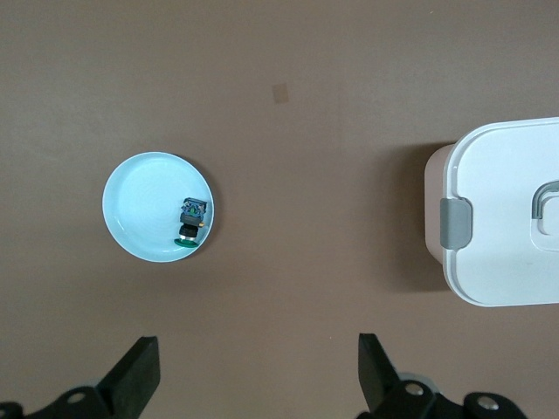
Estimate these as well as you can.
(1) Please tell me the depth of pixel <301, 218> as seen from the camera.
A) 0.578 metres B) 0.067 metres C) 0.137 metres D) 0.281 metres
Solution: A
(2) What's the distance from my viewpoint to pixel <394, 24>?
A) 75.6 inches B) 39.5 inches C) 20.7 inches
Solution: C
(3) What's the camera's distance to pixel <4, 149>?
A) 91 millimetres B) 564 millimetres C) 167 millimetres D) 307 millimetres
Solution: B
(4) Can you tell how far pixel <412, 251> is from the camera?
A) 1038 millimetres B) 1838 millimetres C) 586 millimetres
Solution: C
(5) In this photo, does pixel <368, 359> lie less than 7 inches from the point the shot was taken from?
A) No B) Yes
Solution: B
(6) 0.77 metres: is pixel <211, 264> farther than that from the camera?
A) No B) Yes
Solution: A
